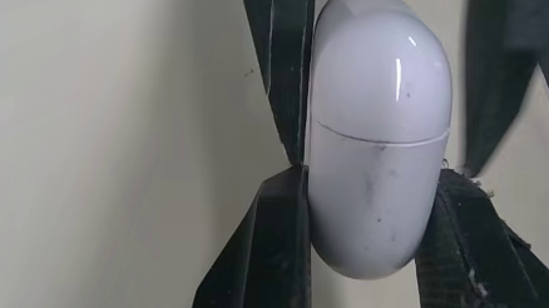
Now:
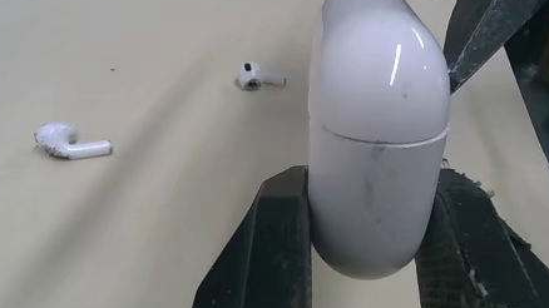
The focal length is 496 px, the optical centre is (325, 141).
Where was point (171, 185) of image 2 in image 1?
[65, 116]
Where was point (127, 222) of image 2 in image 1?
[17, 181]
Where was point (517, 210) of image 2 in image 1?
hidden
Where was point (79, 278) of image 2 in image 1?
out of view
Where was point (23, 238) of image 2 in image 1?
out of view
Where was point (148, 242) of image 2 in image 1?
[51, 204]
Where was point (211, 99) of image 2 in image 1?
out of view
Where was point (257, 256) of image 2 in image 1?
on the gripper
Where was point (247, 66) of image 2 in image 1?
out of view
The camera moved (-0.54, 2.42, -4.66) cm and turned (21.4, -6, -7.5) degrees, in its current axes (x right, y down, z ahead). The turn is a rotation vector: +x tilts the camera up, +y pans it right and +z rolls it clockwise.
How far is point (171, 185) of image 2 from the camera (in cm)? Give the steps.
In image 1: (65, 116)
Lens distortion: small
Corrected for the turn = (65, 116) rotated by (-21.4, 6, 7.5) degrees = (113, 272)
Parallax in y = 272 − 185 = 87 px
Pixels from centre = 272 − 141 = 131 px
Depth = (focal length × move down − pixels from centre × move ahead) ÷ parallax = (496 × 2.42 − 131 × (-4.66)) ÷ 87 = (1200.32 − (-610.46)) ÷ 87 = 1810.78 ÷ 87 = 20.8 cm
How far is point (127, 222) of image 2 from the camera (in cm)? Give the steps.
In image 1: (17, 181)
Lens distortion: too large to triangulate
Depth by eye ≈ 19.0 cm
